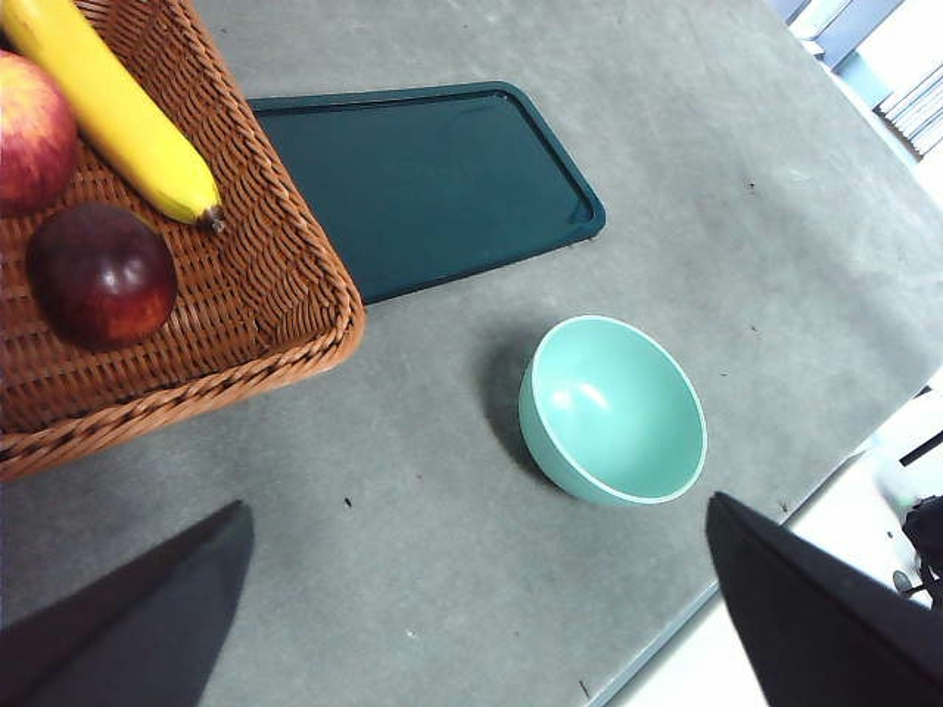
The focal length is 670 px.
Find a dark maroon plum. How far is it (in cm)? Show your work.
Position in the image: (99, 274)
Edges: (74, 205), (131, 347)
Size in pixels = √((131 − 74)² + (347 − 205)²) = 153 px
True size ≈ 6.5 cm
Depth = focal length × true size / size in pixels = 670 × 6.5 / 153 = 28.5 cm
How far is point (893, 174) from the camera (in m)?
0.875
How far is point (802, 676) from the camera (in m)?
0.092
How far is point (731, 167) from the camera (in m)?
0.699
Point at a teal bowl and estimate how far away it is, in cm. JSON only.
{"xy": [616, 411], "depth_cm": 44.7}
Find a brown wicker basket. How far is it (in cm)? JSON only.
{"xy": [280, 280], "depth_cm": 35.4}
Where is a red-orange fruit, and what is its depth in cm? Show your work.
Position in the image: (34, 128)
Edges: (40, 68), (40, 209)
Size in pixels = 209 − 68 = 141 px
True size ≈ 6.5 cm
Depth = focal length × true size / size in pixels = 670 × 6.5 / 141 = 30.9 cm
